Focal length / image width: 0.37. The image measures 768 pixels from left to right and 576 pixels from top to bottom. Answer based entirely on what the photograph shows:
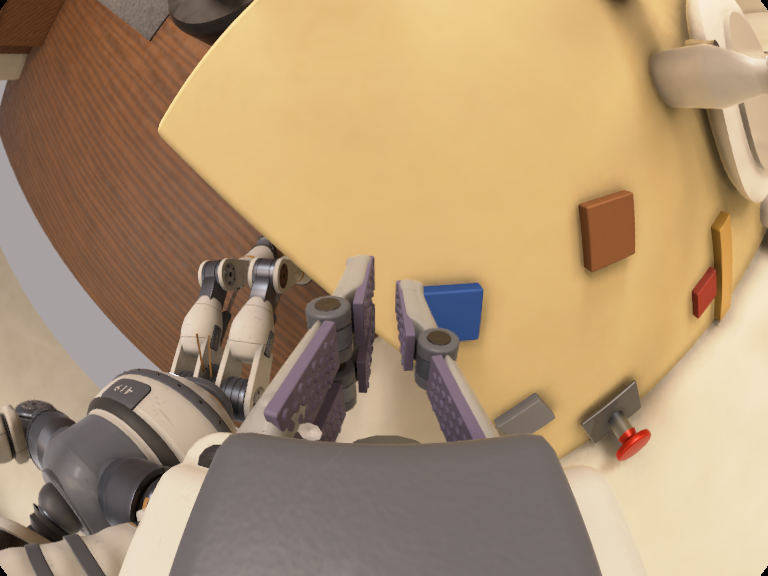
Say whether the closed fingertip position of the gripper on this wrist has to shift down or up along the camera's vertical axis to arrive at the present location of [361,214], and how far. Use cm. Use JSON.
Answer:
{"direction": "up", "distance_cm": 6.4}

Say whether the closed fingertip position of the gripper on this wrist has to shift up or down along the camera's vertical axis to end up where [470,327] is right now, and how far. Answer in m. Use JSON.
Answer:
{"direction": "down", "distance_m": 0.021}

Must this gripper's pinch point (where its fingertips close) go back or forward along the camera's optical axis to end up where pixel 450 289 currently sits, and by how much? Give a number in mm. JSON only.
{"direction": "forward", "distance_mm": 80}

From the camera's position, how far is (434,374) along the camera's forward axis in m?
0.09

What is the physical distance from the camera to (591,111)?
0.513ft

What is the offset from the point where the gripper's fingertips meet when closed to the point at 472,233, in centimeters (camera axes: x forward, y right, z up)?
(7.2, 6.6, 5.2)

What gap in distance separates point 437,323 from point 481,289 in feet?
0.14

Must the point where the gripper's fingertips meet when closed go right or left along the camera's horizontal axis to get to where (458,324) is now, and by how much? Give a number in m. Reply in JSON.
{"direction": "right", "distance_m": 0.059}

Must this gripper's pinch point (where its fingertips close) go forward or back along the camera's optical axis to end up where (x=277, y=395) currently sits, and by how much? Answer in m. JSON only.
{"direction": "back", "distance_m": 0.076}

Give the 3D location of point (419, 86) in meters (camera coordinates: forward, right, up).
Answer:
(0.159, 0.024, 0.137)

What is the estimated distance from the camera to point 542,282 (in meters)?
0.22

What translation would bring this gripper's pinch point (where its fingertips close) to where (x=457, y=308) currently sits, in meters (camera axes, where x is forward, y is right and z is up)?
(0.084, 0.056, -0.005)

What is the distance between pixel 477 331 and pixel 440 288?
50 mm

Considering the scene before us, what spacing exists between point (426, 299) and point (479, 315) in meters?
0.05

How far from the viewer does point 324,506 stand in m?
0.02

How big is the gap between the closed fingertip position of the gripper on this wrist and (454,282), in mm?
106

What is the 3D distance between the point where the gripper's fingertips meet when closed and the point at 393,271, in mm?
89

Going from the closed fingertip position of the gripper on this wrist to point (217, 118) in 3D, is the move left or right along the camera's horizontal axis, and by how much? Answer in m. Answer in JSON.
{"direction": "left", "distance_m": 0.126}

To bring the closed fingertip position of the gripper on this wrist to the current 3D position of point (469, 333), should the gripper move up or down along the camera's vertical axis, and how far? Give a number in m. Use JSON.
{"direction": "down", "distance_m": 0.026}

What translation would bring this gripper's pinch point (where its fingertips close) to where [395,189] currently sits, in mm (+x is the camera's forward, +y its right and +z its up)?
(59, 8, 80)
